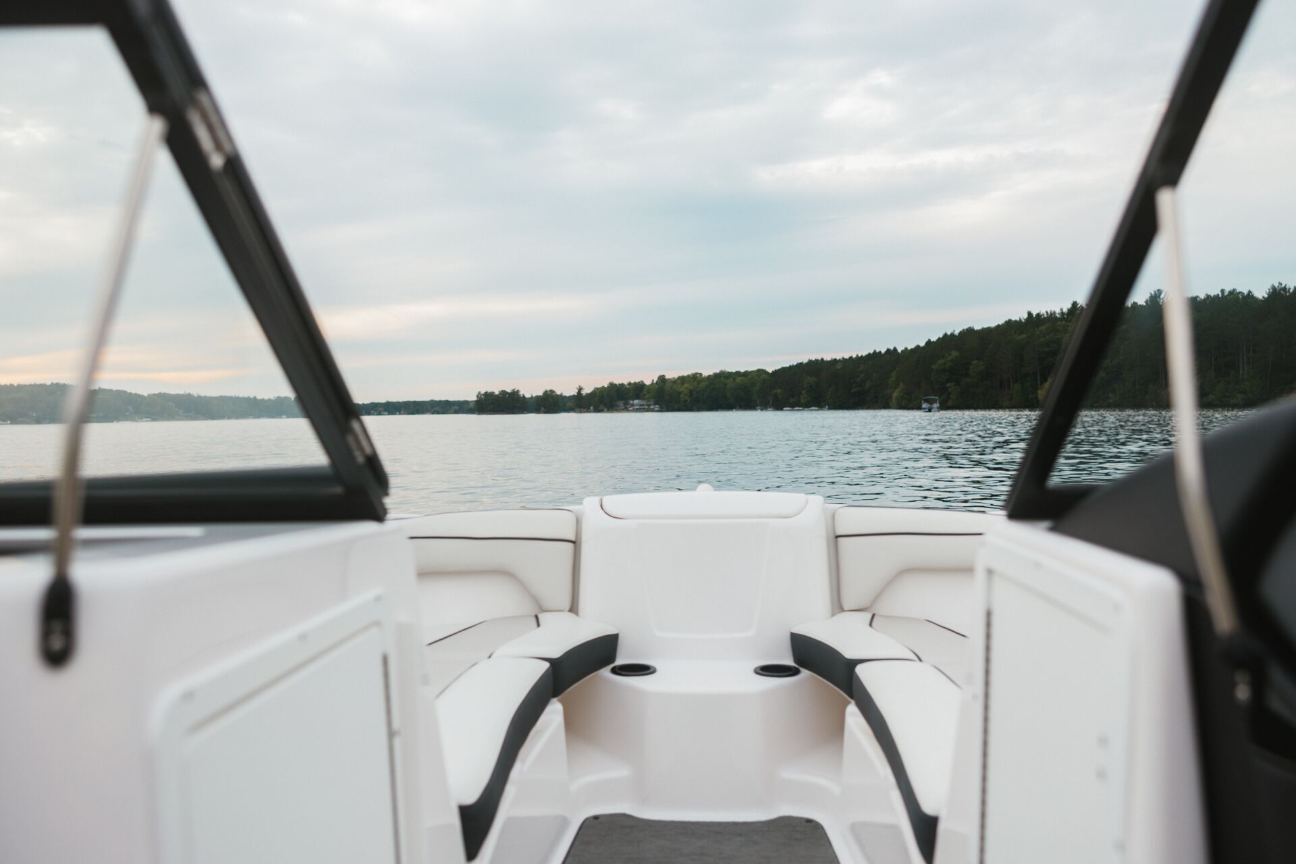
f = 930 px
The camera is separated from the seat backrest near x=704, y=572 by 201.8 cm.
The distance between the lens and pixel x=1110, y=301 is 81.6 cm.
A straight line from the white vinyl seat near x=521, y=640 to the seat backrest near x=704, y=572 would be 44.5 cm long.
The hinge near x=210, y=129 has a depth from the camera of 74.6 cm.
